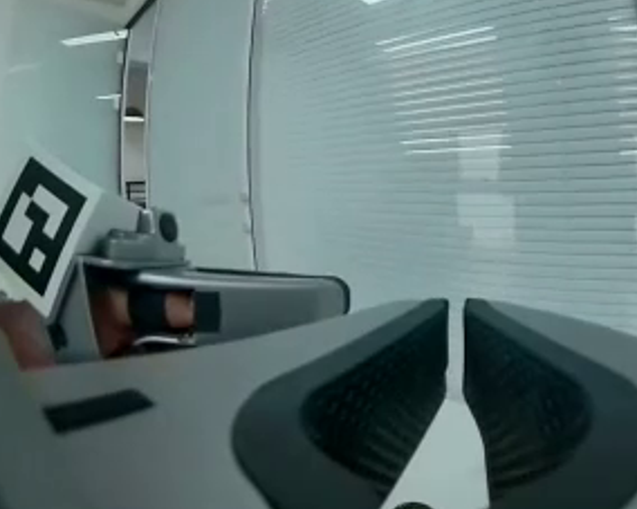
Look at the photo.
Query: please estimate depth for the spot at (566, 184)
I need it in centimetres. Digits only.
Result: 45.3
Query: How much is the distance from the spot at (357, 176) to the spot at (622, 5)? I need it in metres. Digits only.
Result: 0.661
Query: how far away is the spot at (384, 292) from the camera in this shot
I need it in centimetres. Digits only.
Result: 81.3
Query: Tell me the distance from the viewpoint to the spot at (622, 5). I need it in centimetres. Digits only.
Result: 28.3
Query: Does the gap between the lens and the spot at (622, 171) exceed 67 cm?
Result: nope
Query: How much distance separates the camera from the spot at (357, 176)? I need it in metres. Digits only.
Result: 0.792
